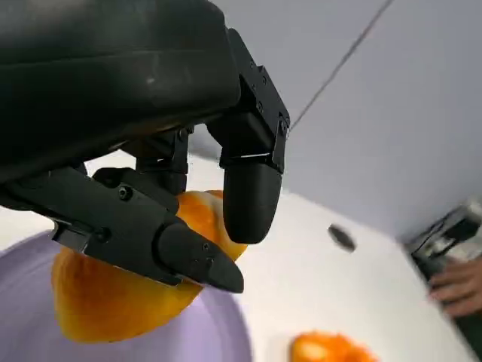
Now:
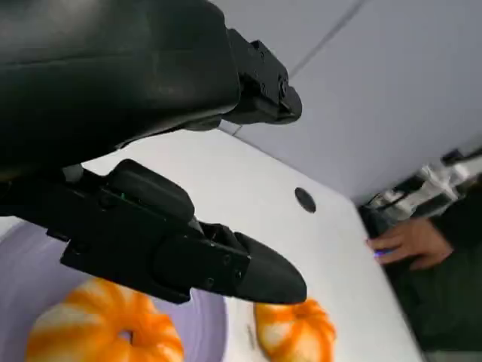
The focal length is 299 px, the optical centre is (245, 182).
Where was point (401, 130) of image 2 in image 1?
[437, 147]
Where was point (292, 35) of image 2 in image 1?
[298, 59]
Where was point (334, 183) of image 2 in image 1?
[373, 219]
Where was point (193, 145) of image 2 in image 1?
[209, 184]
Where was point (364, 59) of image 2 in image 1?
[379, 73]
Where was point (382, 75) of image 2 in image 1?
[403, 88]
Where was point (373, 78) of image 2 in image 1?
[393, 93]
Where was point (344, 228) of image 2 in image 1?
[393, 270]
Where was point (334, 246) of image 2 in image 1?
[384, 290]
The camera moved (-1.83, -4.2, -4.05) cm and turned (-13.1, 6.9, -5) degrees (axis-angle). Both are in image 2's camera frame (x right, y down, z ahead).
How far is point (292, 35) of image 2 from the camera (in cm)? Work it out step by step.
Same point in image 1: (298, 59)
Lens distortion: small
Corrected for the turn = (298, 59) rotated by (13.1, -6.9, 5) degrees = (281, -23)
Parallax in y = -23 - 35 = -58 px
Pixels from centre = -23 - 182 = -205 px
Depth = (focal length · move down - pixels from centre · move ahead) / parallax = (299 · (-4.2) - (-205) · (-4.05)) / (-58) = (-1255.8 - 830.25) / (-58) = -2086.05 / (-58) = 36.0 cm
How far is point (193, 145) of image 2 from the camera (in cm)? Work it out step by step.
Same point in image 1: (209, 184)
Lens distortion: small
Corrected for the turn = (209, 184) rotated by (13.1, -6.9, 5) degrees = (173, 109)
Parallax in y = 109 - 145 = -36 px
Pixels from centre = 109 - 182 = -73 px
Depth = (focal length · move down - pixels from centre · move ahead) / parallax = (299 · (-4.2) - (-73) · (-4.05)) / (-36) = (-1255.8 - 295.65) / (-36) = -1551.45 / (-36) = 43.1 cm
